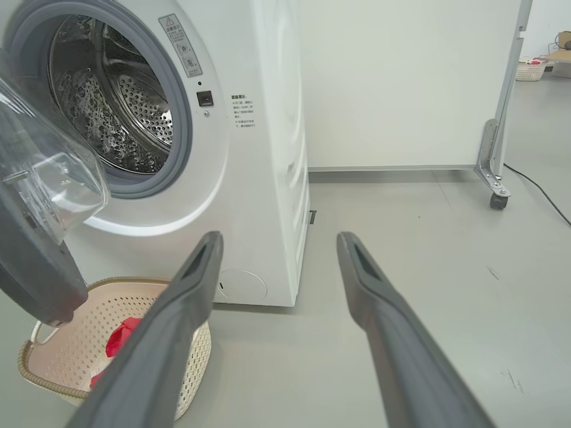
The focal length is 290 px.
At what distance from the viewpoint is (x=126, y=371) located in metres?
0.056

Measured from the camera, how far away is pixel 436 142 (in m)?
1.067

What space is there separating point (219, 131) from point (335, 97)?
2.291 ft

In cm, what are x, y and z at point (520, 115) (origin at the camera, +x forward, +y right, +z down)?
(169.7, 132.4, -56.1)

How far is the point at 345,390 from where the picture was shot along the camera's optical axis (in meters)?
0.512

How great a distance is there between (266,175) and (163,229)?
0.844 ft

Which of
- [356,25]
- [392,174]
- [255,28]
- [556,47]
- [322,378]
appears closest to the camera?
[255,28]

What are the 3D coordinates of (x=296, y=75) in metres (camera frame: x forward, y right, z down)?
(0.661, 0.023, -0.313)

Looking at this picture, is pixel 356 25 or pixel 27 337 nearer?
pixel 27 337

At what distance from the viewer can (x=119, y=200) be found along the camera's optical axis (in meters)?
0.572

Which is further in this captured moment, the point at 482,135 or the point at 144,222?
the point at 482,135

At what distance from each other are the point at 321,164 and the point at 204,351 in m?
0.848

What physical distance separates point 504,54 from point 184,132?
98.4 centimetres

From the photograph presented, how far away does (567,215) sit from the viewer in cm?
88.1

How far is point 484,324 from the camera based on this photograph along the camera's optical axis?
1.980 feet

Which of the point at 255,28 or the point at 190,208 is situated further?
the point at 190,208

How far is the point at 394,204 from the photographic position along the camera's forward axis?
3.373 feet

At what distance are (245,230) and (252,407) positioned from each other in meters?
0.304

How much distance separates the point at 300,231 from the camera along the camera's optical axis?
74.7 centimetres

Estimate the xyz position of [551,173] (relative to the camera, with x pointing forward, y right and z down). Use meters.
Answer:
(1.097, 0.969, -0.148)

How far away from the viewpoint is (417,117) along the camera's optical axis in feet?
3.368

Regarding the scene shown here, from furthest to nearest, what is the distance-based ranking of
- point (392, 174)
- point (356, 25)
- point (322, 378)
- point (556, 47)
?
point (556, 47)
point (392, 174)
point (356, 25)
point (322, 378)

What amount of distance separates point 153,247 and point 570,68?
3.528m
